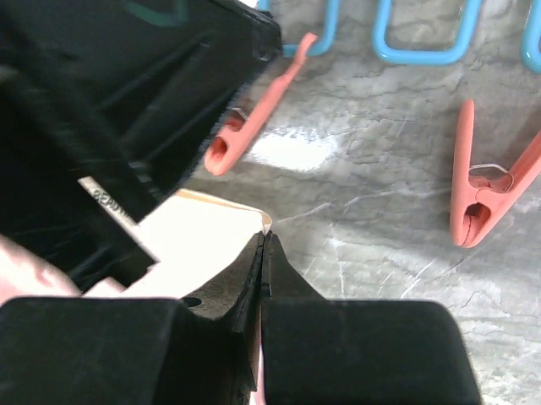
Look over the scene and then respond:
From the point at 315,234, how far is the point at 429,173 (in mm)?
64

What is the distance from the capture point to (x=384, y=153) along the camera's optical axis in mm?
145

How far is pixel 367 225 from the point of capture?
0.531 ft

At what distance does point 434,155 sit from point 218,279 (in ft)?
0.34

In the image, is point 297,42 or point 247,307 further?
point 297,42

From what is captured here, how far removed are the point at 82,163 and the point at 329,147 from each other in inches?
4.25

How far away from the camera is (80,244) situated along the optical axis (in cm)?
6.5

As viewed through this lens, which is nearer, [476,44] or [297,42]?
[476,44]

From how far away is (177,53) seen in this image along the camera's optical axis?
0.09m

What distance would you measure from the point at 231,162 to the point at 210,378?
0.12 metres

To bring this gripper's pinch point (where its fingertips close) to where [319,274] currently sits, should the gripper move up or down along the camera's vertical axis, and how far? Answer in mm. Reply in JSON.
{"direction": "down", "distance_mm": 23}

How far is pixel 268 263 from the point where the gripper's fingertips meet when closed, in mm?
43

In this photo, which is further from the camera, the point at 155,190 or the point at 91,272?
the point at 155,190

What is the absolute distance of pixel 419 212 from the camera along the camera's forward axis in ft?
0.49

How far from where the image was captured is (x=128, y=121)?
7.9cm

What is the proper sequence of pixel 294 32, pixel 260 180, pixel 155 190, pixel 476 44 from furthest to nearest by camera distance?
1. pixel 260 180
2. pixel 294 32
3. pixel 476 44
4. pixel 155 190

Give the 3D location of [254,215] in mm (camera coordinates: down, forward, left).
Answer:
(8, 178, 12)

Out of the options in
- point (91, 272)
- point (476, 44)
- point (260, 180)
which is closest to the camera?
point (91, 272)

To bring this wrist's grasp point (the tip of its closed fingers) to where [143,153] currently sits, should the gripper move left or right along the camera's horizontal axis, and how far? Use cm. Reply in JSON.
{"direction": "left", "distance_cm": 2.9}

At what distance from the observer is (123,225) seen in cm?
7.2

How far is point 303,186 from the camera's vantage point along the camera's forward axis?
166 millimetres

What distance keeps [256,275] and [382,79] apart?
0.09m

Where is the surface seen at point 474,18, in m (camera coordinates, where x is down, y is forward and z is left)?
(-0.063, 0.114, -0.069)

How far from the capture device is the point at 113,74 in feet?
0.25

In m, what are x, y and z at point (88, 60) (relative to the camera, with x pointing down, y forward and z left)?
(-0.031, 0.071, 0.041)

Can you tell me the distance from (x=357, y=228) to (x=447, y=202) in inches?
1.65

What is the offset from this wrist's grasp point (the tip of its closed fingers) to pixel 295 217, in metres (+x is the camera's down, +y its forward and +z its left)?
(-0.010, 0.026, -0.015)
